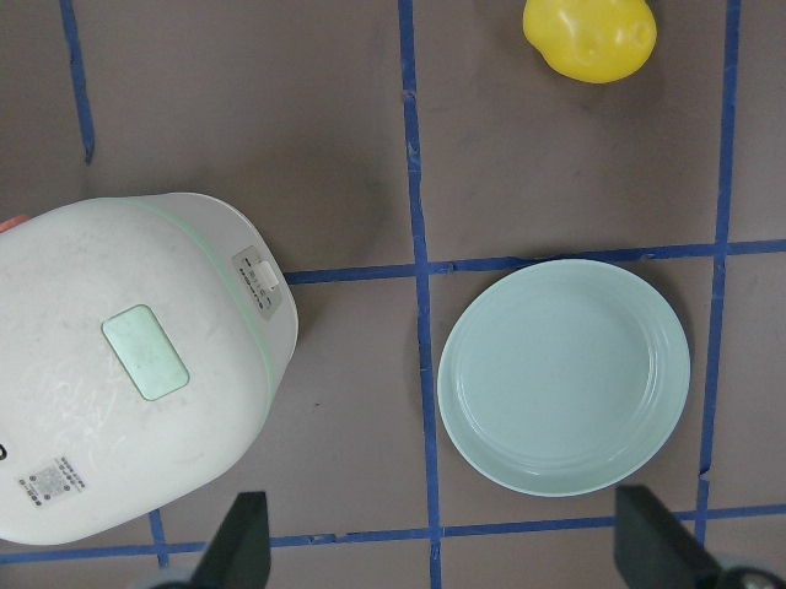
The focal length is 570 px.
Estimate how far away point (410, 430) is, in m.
0.490
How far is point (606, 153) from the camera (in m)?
0.438
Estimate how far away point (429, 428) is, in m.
0.490
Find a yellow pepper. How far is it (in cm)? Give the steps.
Pixel: (590, 38)
Endpoints: (528, 42), (656, 42)
Size in the image = 656 - 528 = 128 px
Physical size ≈ 8.5 cm
Distance from the camera = focal length · physical size / size in the image = 570 · 8.5 / 128 = 37.9 cm
